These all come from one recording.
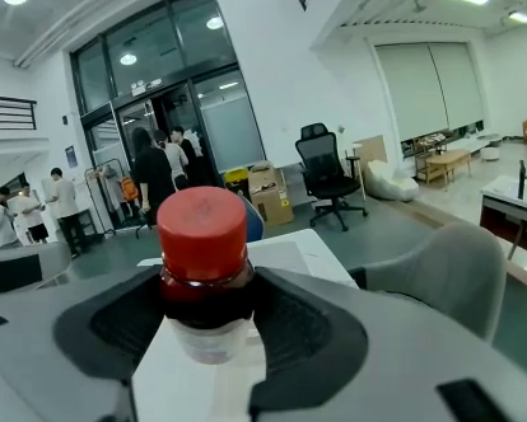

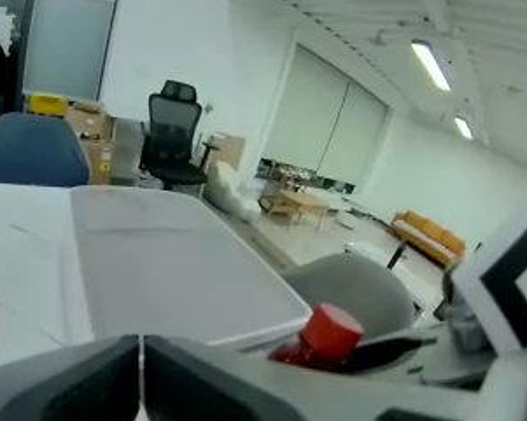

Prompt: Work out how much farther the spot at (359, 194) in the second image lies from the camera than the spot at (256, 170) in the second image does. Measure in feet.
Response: 8.3

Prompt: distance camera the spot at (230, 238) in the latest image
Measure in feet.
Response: 1.1

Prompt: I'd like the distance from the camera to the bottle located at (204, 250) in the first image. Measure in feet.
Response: 0.3

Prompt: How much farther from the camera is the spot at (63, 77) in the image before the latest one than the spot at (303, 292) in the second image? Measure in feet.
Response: 3.9

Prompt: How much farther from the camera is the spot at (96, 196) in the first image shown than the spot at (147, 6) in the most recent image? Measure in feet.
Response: 2.5

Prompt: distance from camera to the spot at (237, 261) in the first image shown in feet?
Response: 0.4

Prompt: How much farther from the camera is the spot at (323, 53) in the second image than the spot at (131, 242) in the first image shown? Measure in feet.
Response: 3.7

